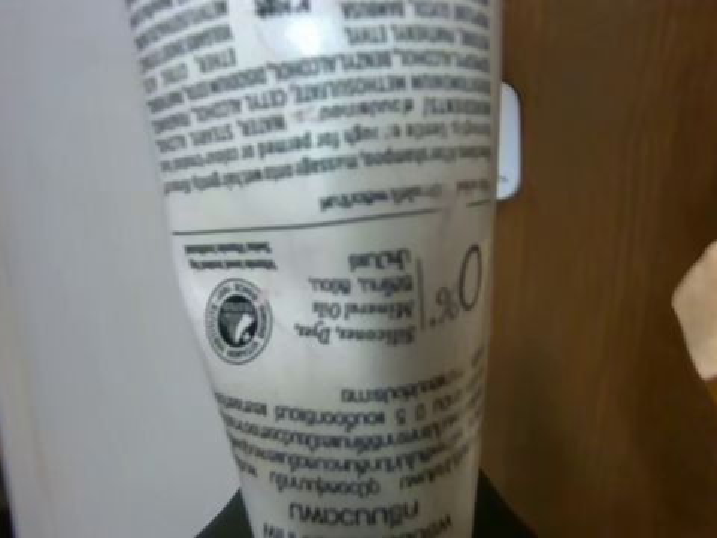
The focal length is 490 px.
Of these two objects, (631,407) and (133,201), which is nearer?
(631,407)

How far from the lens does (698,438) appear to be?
283mm

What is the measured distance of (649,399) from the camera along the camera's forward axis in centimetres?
30.8

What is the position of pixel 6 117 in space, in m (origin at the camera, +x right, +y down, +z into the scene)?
(-0.247, -0.107, 0.344)

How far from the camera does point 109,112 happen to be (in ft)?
1.212

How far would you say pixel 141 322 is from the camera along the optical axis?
1.342 ft

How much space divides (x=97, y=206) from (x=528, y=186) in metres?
0.336

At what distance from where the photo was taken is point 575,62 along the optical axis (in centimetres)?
33.1

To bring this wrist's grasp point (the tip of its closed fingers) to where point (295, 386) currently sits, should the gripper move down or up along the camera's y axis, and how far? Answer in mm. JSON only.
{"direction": "up", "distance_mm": 21}

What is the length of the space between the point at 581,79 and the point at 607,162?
0.200 ft

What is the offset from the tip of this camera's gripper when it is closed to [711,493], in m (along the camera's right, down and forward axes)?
(0.208, 0.100, 0.183)

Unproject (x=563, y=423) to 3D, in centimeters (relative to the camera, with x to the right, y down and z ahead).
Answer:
(16.1, 12.1, 37.3)

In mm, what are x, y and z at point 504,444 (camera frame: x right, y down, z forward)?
(133, 160, 437)

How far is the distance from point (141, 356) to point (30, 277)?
103mm

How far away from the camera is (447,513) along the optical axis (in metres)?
0.062

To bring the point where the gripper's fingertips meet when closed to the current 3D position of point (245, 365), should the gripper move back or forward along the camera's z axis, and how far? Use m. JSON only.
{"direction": "back", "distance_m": 0.040}

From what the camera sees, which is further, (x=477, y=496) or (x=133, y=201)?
(x=133, y=201)

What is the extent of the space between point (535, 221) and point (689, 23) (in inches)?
6.26

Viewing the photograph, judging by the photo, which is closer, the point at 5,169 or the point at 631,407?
the point at 631,407

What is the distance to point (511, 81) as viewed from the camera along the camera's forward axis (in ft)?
1.259

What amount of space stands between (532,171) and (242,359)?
14.28 inches

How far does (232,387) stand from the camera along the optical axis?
0.057 m

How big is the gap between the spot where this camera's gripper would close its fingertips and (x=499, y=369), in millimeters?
364

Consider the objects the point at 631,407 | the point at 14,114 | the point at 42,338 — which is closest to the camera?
the point at 631,407

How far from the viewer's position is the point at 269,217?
2.04 inches

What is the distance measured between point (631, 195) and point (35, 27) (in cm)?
41.9

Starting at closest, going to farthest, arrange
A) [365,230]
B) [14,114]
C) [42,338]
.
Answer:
[365,230]
[14,114]
[42,338]
